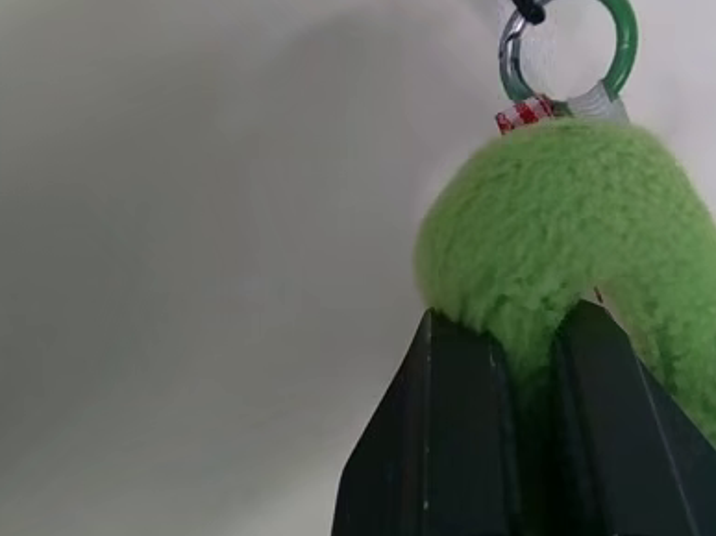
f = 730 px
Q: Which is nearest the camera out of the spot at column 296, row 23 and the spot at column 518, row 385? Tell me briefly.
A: The spot at column 518, row 385.
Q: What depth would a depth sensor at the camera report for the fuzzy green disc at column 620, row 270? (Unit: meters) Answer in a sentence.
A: It's 0.085m away.
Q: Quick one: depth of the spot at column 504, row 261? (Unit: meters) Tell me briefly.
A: Close to 0.080m.
